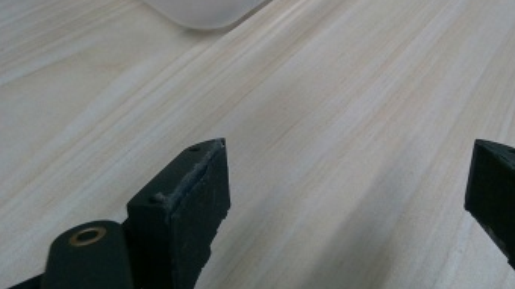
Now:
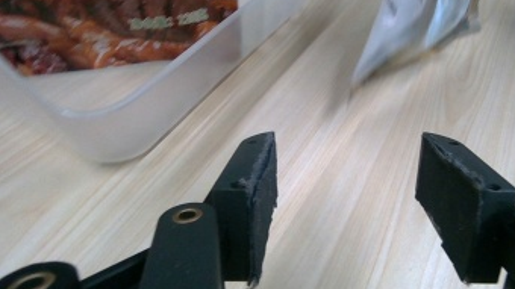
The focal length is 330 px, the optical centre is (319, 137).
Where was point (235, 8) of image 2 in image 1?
out of view
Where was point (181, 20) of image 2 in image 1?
out of view
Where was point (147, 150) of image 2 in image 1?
[232, 26]
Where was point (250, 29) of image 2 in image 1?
out of view
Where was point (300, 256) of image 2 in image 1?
[395, 159]
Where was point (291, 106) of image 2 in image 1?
[388, 7]
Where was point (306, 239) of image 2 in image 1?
[402, 143]
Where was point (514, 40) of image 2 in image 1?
out of view
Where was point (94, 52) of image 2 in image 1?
out of view
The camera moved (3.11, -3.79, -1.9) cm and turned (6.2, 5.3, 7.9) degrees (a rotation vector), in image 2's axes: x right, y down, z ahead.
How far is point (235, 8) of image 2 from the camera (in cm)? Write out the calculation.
In image 1: out of view, so can't triangulate
Depth ~ 19.6 cm
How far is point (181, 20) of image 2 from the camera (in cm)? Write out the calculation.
In image 1: out of view, so can't triangulate
Depth ~ 19.3 cm
